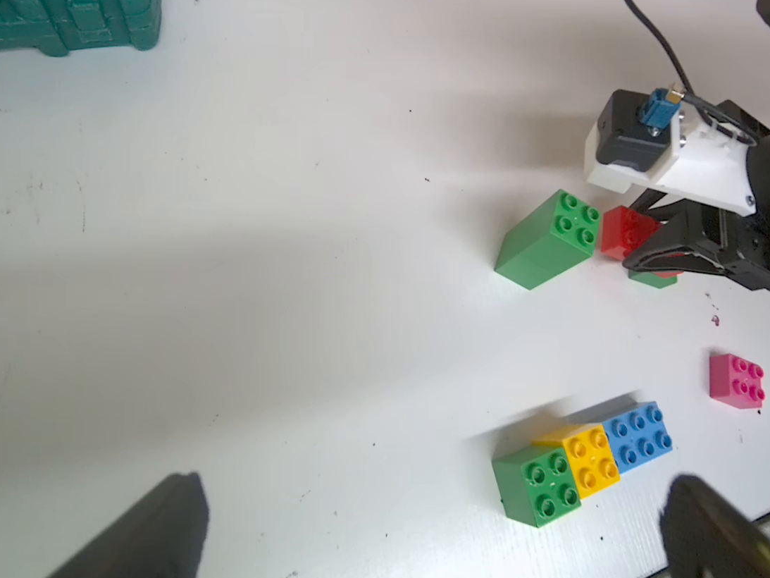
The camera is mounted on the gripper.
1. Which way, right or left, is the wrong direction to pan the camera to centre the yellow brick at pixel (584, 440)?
left
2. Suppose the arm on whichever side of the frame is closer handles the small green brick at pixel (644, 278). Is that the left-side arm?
no
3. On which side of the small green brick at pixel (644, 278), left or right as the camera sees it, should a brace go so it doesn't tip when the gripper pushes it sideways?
right
